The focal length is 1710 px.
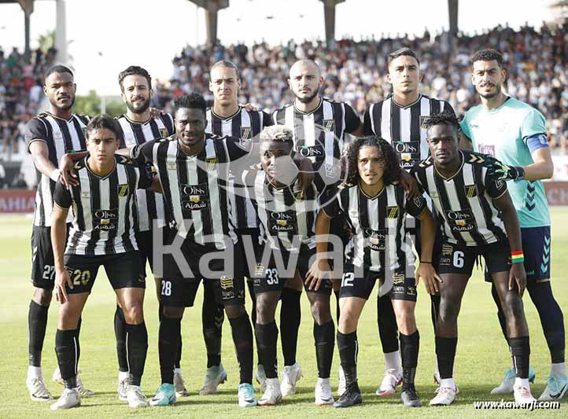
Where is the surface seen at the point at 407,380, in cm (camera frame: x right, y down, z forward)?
(79, 110, 1098)

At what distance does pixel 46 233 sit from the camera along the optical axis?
12.5 meters

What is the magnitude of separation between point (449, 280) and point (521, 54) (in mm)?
51778

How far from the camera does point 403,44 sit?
66.9 metres

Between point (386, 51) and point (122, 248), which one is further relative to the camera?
point (386, 51)

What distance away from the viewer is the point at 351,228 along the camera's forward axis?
11516mm

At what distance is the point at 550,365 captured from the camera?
1313 cm

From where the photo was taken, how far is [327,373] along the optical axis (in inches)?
441

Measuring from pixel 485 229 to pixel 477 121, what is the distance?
4.12ft

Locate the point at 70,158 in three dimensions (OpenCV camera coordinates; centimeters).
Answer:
(-141, -34, 1135)

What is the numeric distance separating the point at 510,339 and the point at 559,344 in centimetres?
64

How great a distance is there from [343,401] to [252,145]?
7.50 feet

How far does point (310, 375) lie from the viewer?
13.0m

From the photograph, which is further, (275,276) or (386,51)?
(386,51)

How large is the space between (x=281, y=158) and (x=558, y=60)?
50874 millimetres

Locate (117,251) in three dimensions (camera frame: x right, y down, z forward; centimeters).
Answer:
(-112, 29, 1151)

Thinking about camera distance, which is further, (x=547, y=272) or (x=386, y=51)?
(x=386, y=51)

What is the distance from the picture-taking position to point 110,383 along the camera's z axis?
41.4ft

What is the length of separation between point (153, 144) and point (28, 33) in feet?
194

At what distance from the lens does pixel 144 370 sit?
13562 millimetres

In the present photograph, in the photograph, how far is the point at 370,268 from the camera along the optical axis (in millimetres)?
11289
